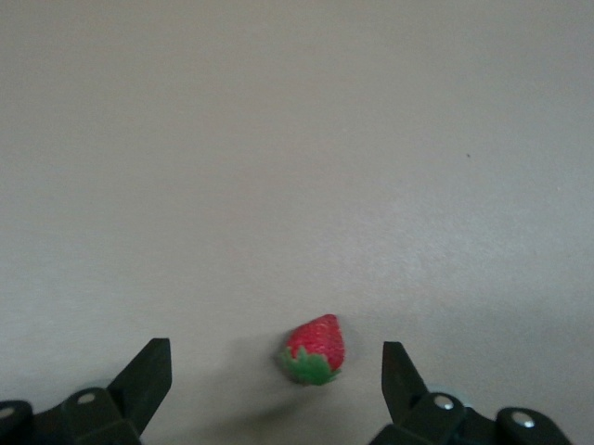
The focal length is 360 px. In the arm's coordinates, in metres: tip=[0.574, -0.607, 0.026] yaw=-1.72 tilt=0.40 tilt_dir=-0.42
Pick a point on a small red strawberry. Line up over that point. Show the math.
Small red strawberry: pixel (312, 357)
Spot straight below the gripper: (275, 358)
Error right in the picture ~ 0.016 m
Error up in the picture ~ 0.001 m
Picture right, in the arm's axes = (cos(yaw), sin(yaw)) = (cos(-1.72), sin(-1.72)) = (-0.149, -0.989)
Picture up, in the arm's axes = (-sin(yaw), cos(yaw)) = (0.989, -0.149)
Move = error right * picture right + error up * picture up = 0.016 * (-0.149, -0.989) + 0.001 * (0.989, -0.149) = (-0.001, -0.016) m
New position = tip + move = (0.574, -0.607) + (-0.001, -0.016) = (0.573, -0.623) m
Distance to move = sqrt((-0.001)**2 + (-0.016)**2) = 0.016 m
Already lined up (within 0.02 m)? 0.016 < 0.02, so yes
